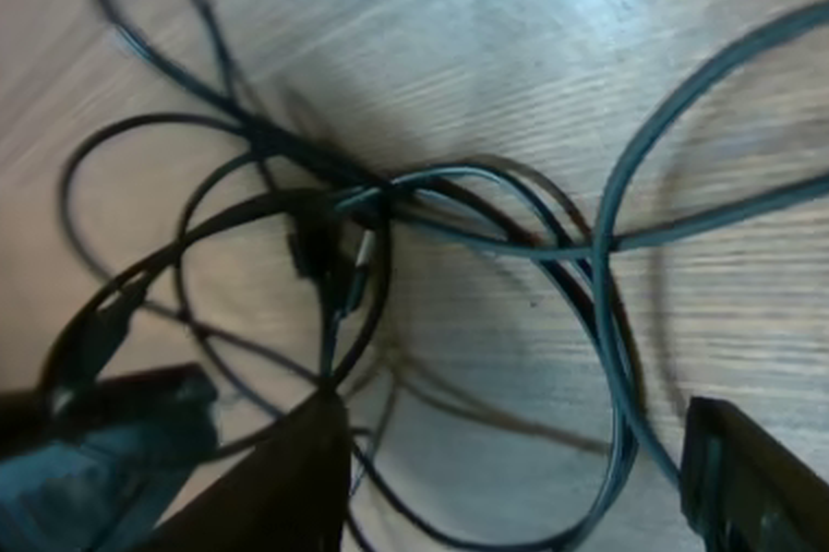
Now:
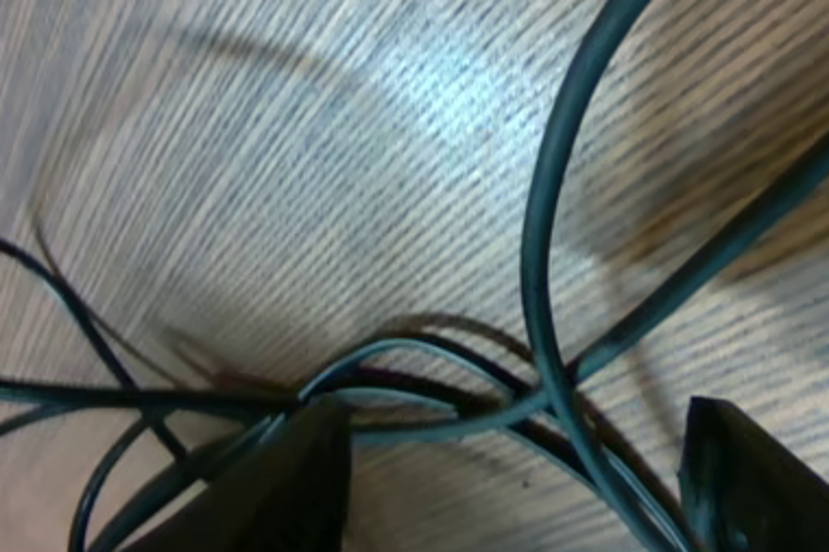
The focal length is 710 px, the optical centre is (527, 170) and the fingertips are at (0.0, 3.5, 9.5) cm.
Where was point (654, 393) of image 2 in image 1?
[658, 279]
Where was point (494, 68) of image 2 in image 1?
[648, 17]
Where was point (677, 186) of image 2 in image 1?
[741, 149]
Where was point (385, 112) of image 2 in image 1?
[550, 9]
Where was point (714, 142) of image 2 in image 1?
[781, 132]
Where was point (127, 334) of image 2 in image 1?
[252, 80]
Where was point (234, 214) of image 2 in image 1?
[389, 30]
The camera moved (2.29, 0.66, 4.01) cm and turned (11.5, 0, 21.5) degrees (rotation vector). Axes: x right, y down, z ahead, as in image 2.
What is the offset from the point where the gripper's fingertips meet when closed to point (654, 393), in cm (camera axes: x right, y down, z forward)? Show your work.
Same point in image 1: (658, 279)
Lens distortion: small
Without the rotation = (658, 279) rotated by (-11.5, 0, -21.5) degrees = (723, 368)
Parallax in x = 723 − 654 = 69 px
Pixels from centre = 723 − 527 = 196 px
Depth = (focal length × move right − pixels from centre × move ahead) ÷ parallax = (710 × 2.29 − 196 × 4.01) ÷ 69 = (1625.9 − 785.96) ÷ 69 = 839.94 ÷ 69 = 12.2 cm
Right of the camera = (x − centre x) × depth ÷ focal length = (654 − 527) × 12.2 ÷ 710 = 2.2 cm
Down from the camera = (y − centre y) × depth ÷ focal length = (393 − 170) × 12.2 ÷ 710 = 3.8 cm
From the fingertips = (right, down, depth) − fingertips = (2.2, 3.8, 12.2) − (0.0, 3.5, 9.5) = (2.2, 0.3, 2.7) cm
Would the fingertips close on that exact spot? no
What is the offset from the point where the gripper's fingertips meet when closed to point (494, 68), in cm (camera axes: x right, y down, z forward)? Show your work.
Same point in image 1: (648, 17)
Lens distortion: small
Without the rotation = (648, 17) rotated by (-11.5, 0, -21.5) degrees = (608, 126)
Parallax in x = 608 − 494 = 114 px
Pixels from centre = 608 − 527 = 81 px
Depth = (focal length × move right − pixels from centre × move ahead) ÷ parallax = (710 × 2.29 − 81 × 4.01) ÷ 114 = (1625.9 − 324.81) ÷ 114 = 1301.09 ÷ 114 = 11.4 cm
Right of the camera = (x − centre x) × depth ÷ focal length = (494 − 527) × 11.4 ÷ 710 = -0.5 cm
Down from the camera = (y − centre y) × depth ÷ focal length = (68 − 170) × 11.4 ÷ 710 = -1.6 cm
From the fingertips = (right, down, depth) − fingertips = (-0.5, -1.6, 11.4) − (0.0, 3.5, 9.5) = (-0.5, -5.1, 1.9) cm
Would the fingertips close on that exact spot? no
